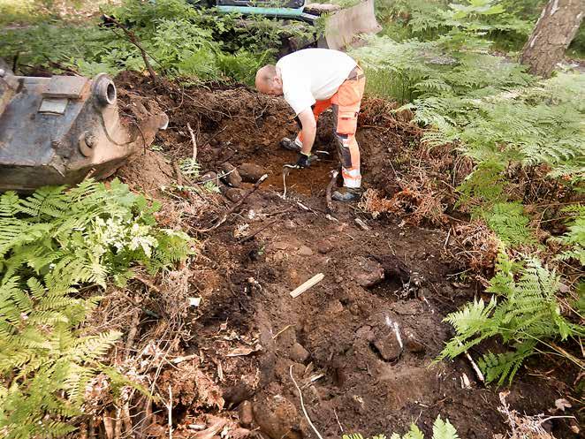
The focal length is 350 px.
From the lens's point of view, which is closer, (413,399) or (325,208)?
(413,399)

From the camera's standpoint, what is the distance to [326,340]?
258 cm

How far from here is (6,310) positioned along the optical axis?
1.91 metres

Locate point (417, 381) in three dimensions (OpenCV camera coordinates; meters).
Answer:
(0.80, 1.03, 2.26)

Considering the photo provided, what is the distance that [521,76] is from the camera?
430cm

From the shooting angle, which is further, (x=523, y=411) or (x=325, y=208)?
(x=325, y=208)

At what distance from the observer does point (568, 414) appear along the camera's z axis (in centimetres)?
198

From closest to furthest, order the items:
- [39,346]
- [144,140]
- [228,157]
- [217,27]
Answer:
[39,346], [144,140], [228,157], [217,27]

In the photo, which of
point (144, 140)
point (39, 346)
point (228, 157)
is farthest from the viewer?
point (228, 157)

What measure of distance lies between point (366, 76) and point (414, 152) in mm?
1636

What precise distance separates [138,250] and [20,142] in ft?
3.30

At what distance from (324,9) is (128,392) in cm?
781

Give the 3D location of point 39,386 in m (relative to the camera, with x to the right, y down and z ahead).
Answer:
(-1.19, 0.78, 1.66)

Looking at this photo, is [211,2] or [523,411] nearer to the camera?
[523,411]

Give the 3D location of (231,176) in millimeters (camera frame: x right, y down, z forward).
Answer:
(-731, -515, 4211)

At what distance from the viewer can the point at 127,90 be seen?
14.9 ft

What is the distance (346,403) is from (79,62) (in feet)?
15.6

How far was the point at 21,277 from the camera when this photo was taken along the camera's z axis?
7.41 ft

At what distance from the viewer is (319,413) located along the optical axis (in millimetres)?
2156

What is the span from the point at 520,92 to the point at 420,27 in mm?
5247

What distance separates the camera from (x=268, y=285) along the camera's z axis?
9.50ft

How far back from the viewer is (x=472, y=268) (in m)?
2.91

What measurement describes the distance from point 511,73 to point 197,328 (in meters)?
4.57
